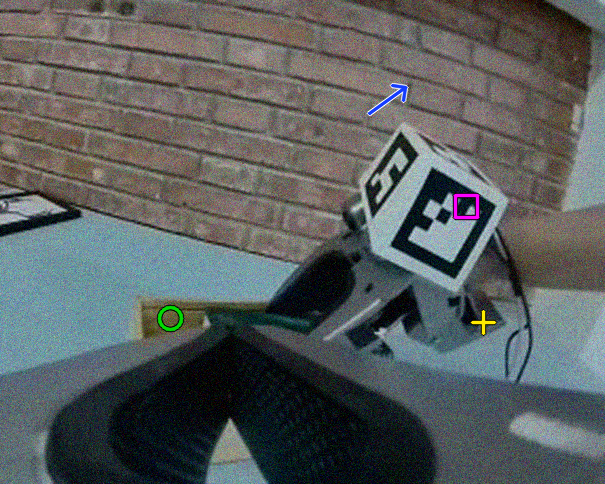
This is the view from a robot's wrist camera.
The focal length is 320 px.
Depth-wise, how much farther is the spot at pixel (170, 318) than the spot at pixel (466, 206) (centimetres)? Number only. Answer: 10.1
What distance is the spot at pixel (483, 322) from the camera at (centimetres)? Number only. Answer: 24.7
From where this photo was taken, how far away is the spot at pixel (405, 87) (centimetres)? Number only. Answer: 57.3
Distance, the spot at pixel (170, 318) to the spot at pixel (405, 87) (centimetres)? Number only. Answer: 56.9
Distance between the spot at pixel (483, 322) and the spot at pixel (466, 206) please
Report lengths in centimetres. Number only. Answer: 11.7
